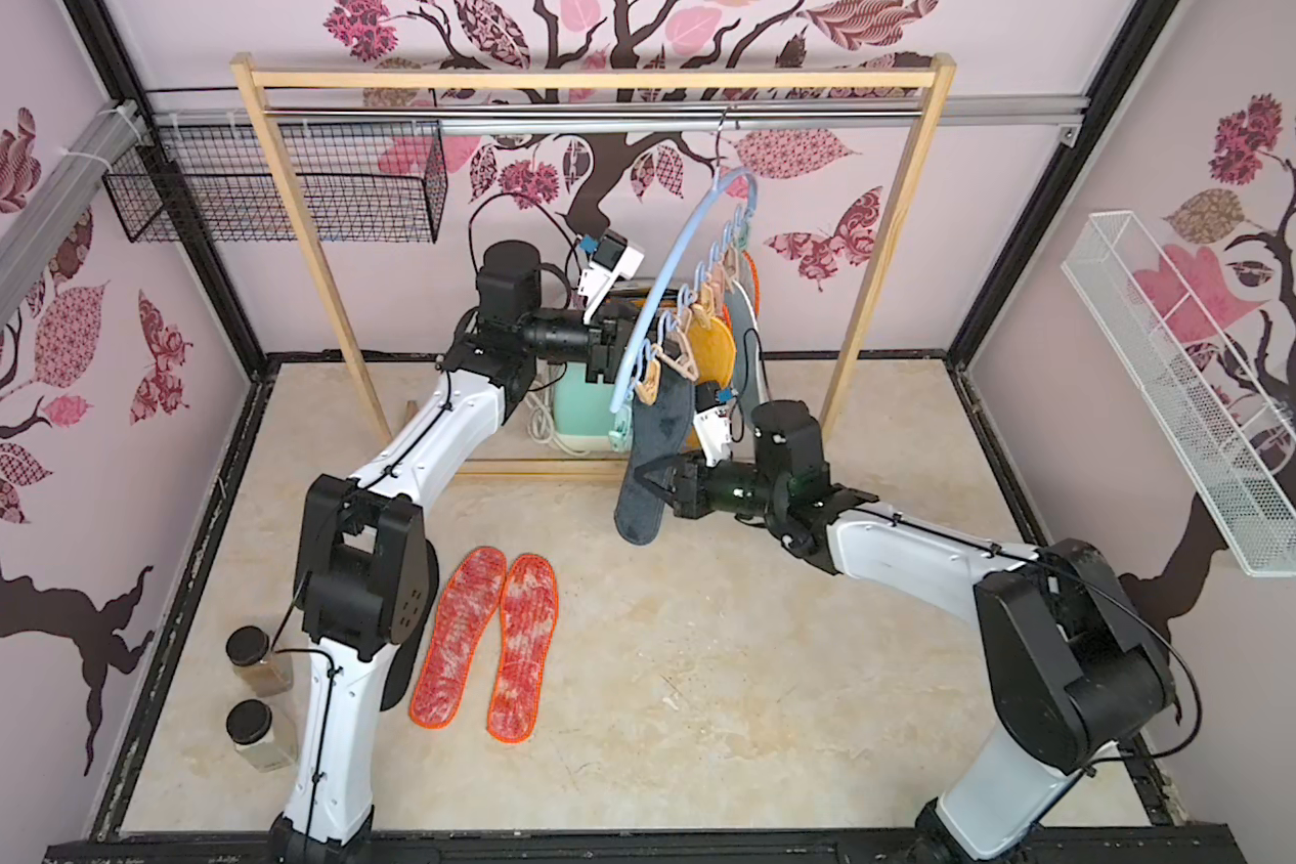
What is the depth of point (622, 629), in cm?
93.9
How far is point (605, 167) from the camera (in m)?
1.02
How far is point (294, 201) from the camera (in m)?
0.72
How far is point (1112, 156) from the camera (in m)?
0.95
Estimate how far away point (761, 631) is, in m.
0.95
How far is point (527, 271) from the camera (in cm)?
72.8
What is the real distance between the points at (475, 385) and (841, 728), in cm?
58.2
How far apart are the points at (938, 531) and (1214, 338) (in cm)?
46.5
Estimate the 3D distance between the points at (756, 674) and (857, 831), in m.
0.19
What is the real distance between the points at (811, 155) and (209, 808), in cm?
108.8
